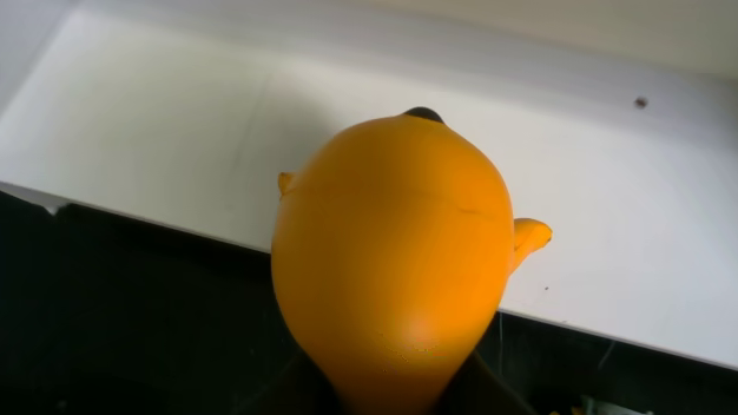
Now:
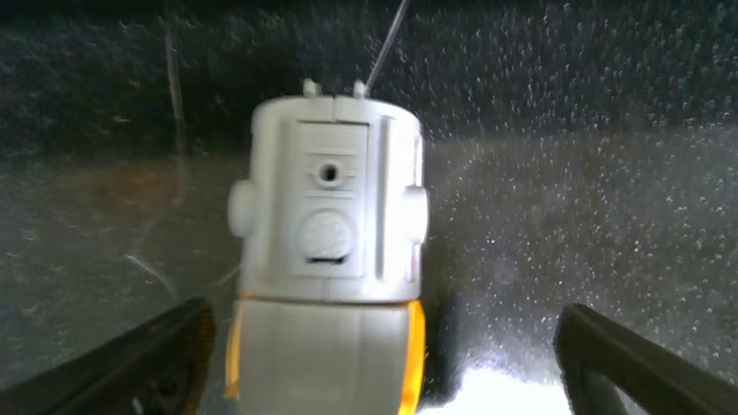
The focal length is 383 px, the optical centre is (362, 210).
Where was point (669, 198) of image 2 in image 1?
out of view
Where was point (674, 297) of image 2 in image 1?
out of view
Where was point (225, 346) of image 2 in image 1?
on the gripper
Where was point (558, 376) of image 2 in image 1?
on the gripper
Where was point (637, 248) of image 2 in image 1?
out of view
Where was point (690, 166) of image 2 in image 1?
out of view
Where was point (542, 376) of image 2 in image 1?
on the gripper
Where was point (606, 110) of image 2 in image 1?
out of view
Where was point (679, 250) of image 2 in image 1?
out of view
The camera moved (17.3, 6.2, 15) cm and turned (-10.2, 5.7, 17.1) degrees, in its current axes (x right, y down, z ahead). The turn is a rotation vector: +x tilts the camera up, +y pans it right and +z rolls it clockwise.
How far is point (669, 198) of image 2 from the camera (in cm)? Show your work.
Match in image 1: out of view, so can't triangulate
Estimated depth: about 17.0 cm
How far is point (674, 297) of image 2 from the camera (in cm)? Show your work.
Match in image 1: out of view, so can't triangulate
Estimated depth: about 16.0 cm
